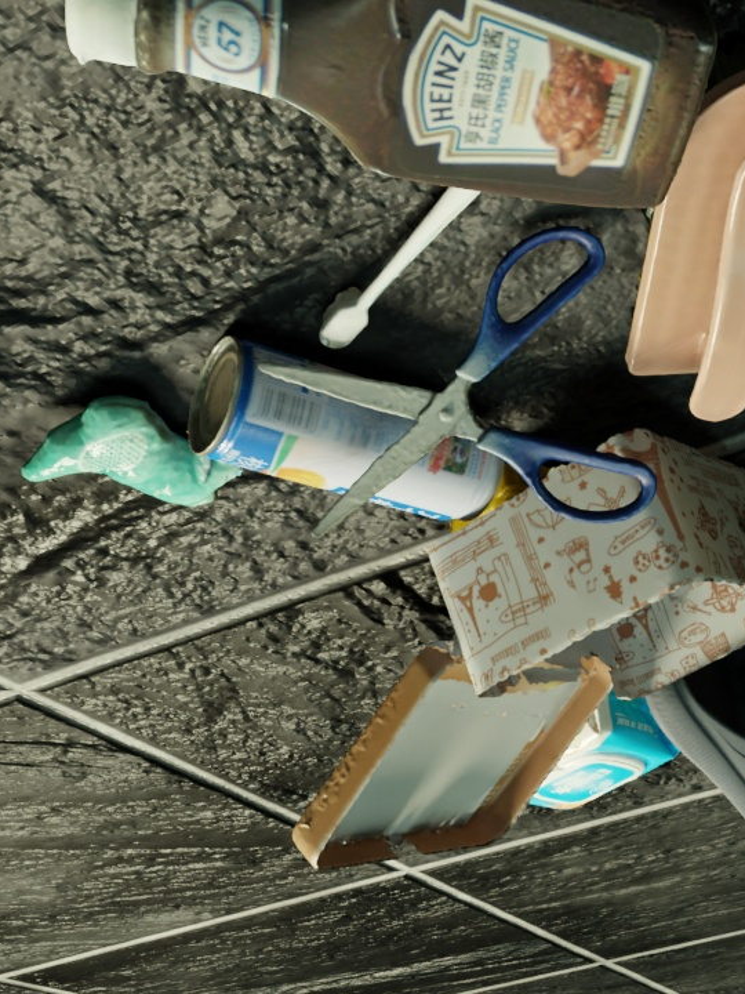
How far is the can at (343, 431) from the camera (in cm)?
56.7
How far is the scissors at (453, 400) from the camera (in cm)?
51.9
